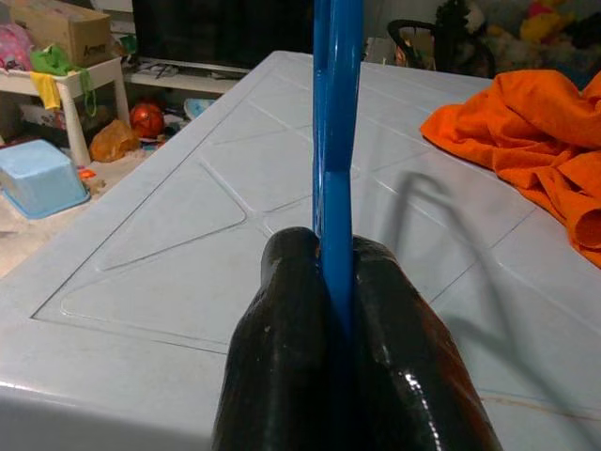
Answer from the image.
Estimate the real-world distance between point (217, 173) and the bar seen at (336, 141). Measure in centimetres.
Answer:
About 23 centimetres.
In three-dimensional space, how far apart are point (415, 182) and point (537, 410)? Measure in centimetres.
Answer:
About 20 centimetres.
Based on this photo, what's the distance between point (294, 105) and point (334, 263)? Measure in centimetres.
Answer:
About 42 centimetres.
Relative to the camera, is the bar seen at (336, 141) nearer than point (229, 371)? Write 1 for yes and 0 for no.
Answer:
0
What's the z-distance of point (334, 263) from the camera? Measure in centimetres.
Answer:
About 7 centimetres.
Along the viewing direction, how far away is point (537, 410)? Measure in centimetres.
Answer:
About 16 centimetres.
